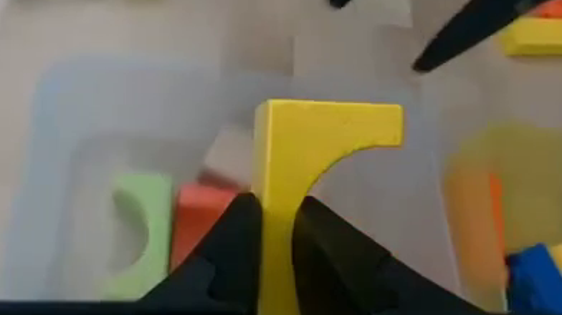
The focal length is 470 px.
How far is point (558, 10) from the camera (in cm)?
35.1
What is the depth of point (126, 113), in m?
0.268
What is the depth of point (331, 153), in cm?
9.9
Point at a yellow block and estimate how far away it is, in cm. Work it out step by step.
Position in the image: (535, 37)
Edge pixels: (548, 54), (549, 18)
Apparent size = √((549 - 548)² + (54 - 18)²) = 36 px
Real size ≈ 2.7 cm
Distance from the camera = focal length × real size / apparent size = 470 × 2.7 / 36 = 35.2 cm
